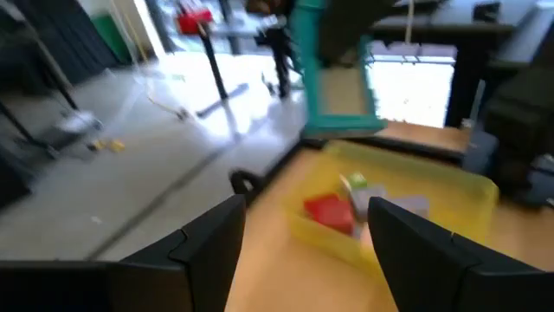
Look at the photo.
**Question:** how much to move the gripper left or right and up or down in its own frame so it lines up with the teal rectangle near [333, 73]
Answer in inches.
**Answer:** Move the gripper 0.6 in right and 1.9 in up.

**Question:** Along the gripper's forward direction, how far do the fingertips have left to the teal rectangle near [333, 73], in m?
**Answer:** I'd say 0.039 m.

